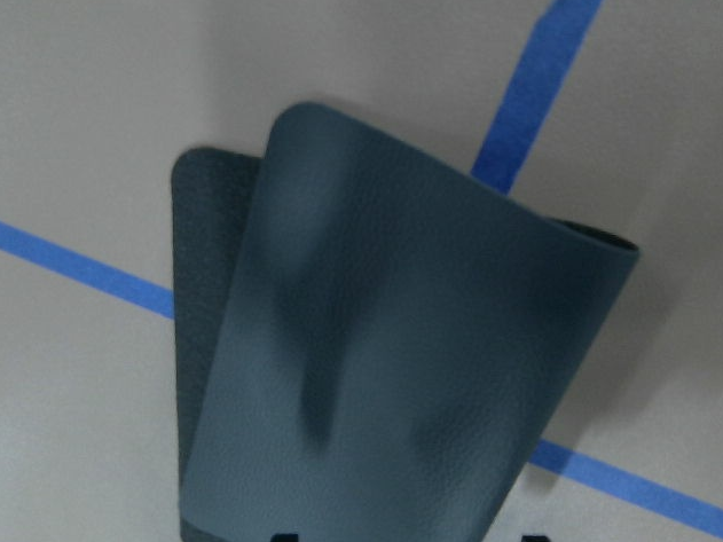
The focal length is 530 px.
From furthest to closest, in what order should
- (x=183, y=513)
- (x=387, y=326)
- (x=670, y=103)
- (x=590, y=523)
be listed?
(x=183, y=513), (x=590, y=523), (x=387, y=326), (x=670, y=103)

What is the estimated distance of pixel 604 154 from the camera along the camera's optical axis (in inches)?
4.54

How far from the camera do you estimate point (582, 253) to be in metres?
0.113

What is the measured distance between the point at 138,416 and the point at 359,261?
10.9cm

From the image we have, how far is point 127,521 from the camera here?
0.212 m

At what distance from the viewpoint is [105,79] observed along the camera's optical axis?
0.438ft

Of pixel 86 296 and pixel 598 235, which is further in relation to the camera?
pixel 86 296

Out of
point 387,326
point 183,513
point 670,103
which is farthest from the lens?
point 183,513

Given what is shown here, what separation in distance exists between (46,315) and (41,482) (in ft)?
0.290

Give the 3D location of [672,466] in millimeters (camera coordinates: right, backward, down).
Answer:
(86, -146, 54)

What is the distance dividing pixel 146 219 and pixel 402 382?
85 millimetres

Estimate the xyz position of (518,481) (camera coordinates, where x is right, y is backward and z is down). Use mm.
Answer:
(47, -159, 63)

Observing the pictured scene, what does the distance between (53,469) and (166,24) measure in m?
0.179

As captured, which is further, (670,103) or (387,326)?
(387,326)

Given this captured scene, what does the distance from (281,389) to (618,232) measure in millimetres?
96

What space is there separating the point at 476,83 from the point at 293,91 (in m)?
0.042

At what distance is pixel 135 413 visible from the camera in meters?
0.184

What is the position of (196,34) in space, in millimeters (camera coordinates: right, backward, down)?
(-39, -124, -55)

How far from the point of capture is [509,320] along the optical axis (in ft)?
0.397

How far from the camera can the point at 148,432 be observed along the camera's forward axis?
18.7 centimetres

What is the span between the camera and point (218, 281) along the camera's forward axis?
148 mm

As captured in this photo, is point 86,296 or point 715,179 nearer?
point 715,179

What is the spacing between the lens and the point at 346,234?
126mm
